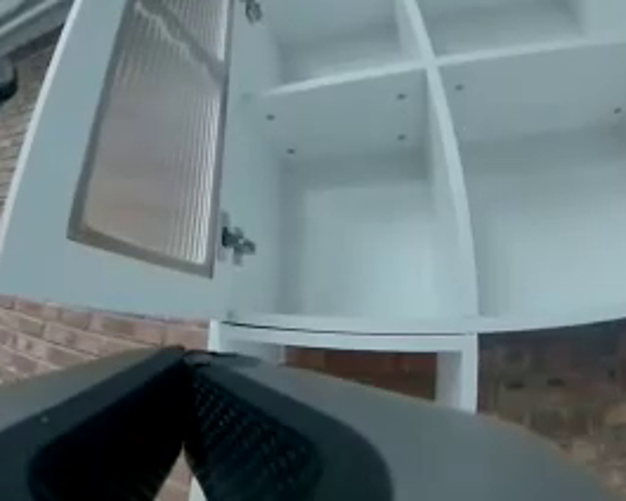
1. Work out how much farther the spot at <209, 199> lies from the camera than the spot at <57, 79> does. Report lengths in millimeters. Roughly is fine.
216mm
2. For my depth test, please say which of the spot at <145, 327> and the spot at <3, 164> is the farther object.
The spot at <3, 164>
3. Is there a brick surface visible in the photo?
Yes, brick can be seen around the cabinet.
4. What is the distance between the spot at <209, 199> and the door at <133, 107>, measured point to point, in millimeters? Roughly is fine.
154mm
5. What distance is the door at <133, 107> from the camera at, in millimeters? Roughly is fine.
271mm
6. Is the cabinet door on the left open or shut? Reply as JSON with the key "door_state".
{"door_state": "open"}
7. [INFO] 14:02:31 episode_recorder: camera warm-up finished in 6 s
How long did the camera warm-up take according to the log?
6 s
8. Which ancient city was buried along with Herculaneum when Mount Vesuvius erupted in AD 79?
Pompeii was buried by the eruption of Mount Vesuvius in AD 79.
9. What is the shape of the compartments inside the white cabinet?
Roughly rectangular
